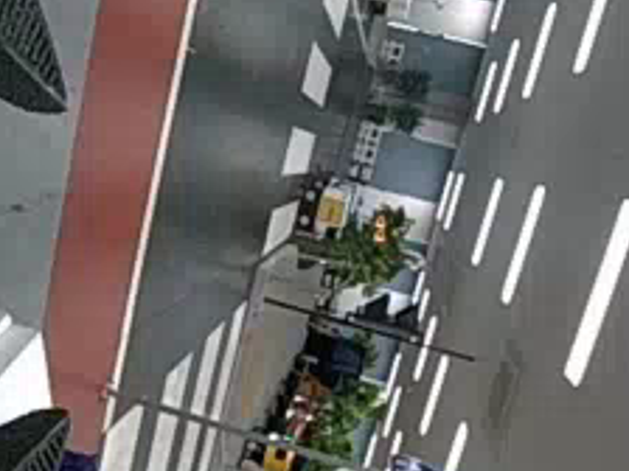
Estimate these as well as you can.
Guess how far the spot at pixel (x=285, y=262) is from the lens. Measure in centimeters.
815.9
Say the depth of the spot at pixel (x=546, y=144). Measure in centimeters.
676.2
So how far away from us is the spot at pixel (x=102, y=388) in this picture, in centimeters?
320.3
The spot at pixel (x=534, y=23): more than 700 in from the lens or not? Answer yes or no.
No.
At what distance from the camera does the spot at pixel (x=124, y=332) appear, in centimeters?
332.9
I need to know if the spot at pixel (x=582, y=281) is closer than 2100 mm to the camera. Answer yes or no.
No.
